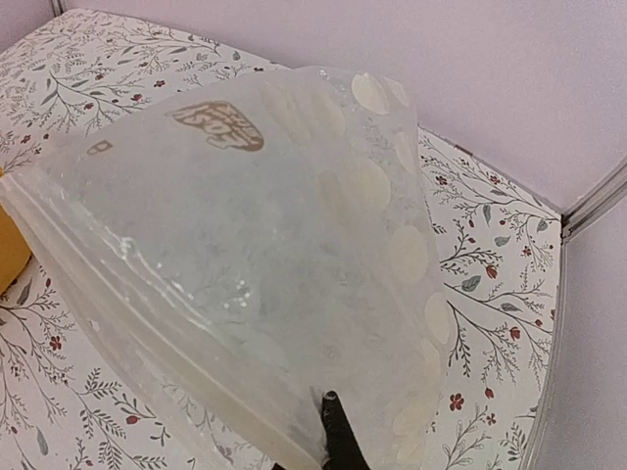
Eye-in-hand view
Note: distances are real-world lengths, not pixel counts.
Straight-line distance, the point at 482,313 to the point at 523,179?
24.6 cm
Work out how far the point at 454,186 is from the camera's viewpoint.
38.7 cm
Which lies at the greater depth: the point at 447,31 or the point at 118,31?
The point at 118,31
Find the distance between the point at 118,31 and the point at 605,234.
87.3 cm
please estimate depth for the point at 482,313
30.7 cm
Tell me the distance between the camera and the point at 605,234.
33.9 cm
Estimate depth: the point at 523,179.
42.8 cm
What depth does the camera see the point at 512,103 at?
35.5 cm
